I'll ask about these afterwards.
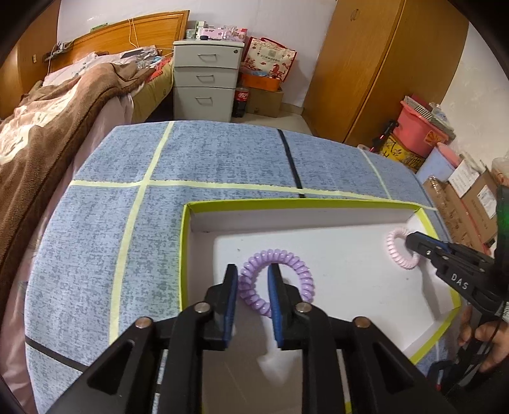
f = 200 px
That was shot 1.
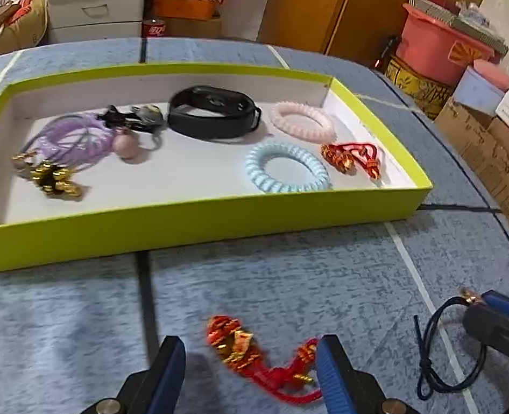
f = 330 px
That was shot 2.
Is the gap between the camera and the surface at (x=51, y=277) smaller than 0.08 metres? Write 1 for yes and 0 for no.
0
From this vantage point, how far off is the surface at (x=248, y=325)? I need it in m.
0.139 metres
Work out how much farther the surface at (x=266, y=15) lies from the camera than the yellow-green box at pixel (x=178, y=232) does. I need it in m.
1.389 metres
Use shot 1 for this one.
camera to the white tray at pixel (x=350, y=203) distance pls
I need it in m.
0.160 metres
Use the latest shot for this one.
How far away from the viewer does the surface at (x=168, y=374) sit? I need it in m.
0.086 metres
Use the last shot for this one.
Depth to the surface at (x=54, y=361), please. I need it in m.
0.106 metres
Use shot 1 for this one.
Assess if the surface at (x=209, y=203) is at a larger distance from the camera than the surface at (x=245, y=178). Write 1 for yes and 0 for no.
0
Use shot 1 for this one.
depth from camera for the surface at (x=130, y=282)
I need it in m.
0.113 metres
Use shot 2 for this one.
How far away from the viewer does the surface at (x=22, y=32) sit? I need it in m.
0.798 metres
